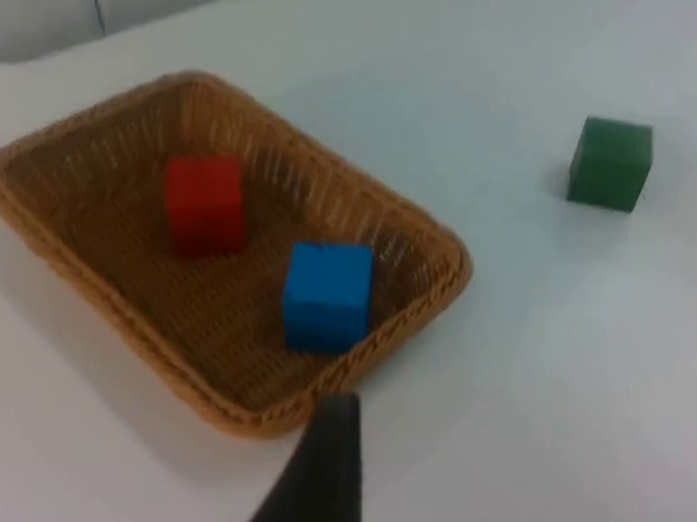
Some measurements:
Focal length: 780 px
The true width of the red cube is 5 cm.
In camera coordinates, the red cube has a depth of 51 cm.
